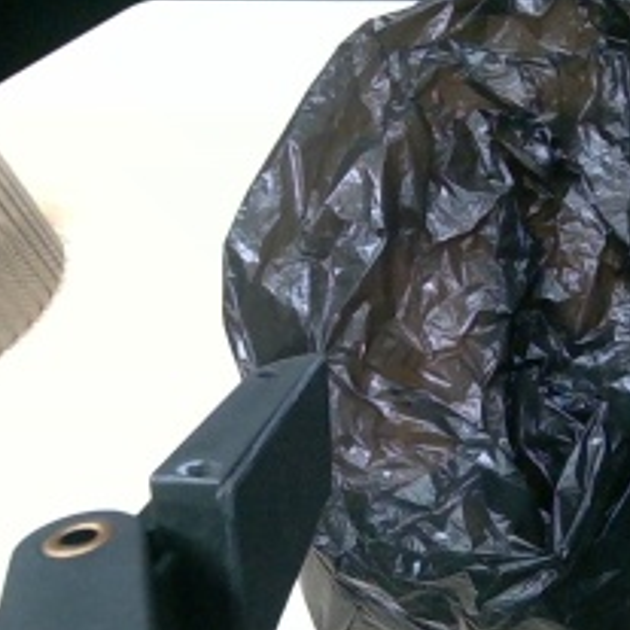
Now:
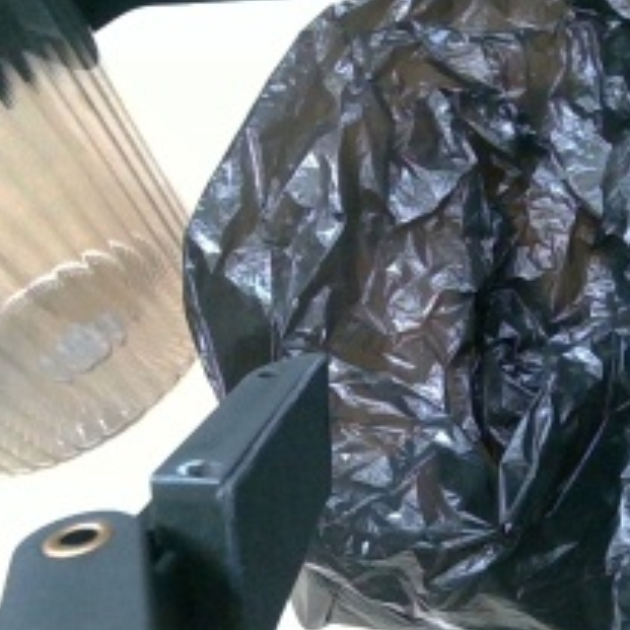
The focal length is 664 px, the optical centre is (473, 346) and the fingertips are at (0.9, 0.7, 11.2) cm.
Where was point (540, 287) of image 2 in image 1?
[567, 310]
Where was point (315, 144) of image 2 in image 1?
[356, 159]
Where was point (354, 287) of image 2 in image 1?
[391, 303]
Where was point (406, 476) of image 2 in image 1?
[450, 496]
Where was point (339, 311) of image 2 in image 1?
[377, 327]
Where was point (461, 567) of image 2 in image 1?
[514, 591]
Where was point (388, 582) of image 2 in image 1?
[436, 602]
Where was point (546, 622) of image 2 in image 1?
out of view
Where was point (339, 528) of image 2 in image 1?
[385, 545]
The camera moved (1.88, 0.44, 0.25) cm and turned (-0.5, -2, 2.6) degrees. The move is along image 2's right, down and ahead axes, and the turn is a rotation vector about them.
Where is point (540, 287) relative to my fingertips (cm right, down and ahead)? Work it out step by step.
Same point in image 1: (567, 310)
Lens distortion: small
Without the rotation = (567, 310) rotated by (0.5, 2, -2.6) degrees = (589, 299)
Shift in x = 589 - 540 = 49 px
Pixels from centre = 589 - 473 = 116 px
Depth = (focal length * move right - pixels from centre * move ahead) / shift = (664 * 1.88 - 116 * 0.25) / 49 = (1248.32 - 29) / 49 = 1219.32 / 49 = 24.9 cm
Right of the camera = (x - centre x) * depth / focal length = (540 - 473) * 24.9 / 664 = 2.5 cm
Down from the camera = (y - centre y) * depth / focal length = (287 - 346) * 24.9 / 664 = -2.2 cm
Offset = (right, down, depth) - fingertips = (2.5, -2.2, 24.9) - (0.9, 0.7, 11.2) = (1.6, -2.9, 13.7) cm
Between the fingers? no
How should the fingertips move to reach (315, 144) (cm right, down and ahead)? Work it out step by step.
Same point in image 1: (356, 159)
Lens distortion: small
Without the rotation = (356, 159) rotated by (0.5, 2, -2.6) degrees = (371, 159)
Shift in x = 371 - 315 = 56 px
Pixels from centre = 371 - 473 = -102 px
Depth = (focal length * move right - pixels from centre * move ahead) / shift = (664 * 1.88 - (-102) * 0.25) / 56 = (1248.32 - (-25.5)) / 56 = 1273.82 / 56 = 22.7 cm
Right of the camera = (x - centre x) * depth / focal length = (315 - 473) * 22.7 / 664 = -5.4 cm
Down from the camera = (y - centre y) * depth / focal length = (144 - 346) * 22.7 / 664 = -6.9 cm
Offset = (right, down, depth) - fingertips = (-5.4, -6.9, 22.7) - (0.9, 0.7, 11.2) = (-6.3, -7.6, 11.5) cm
Between the fingers? no
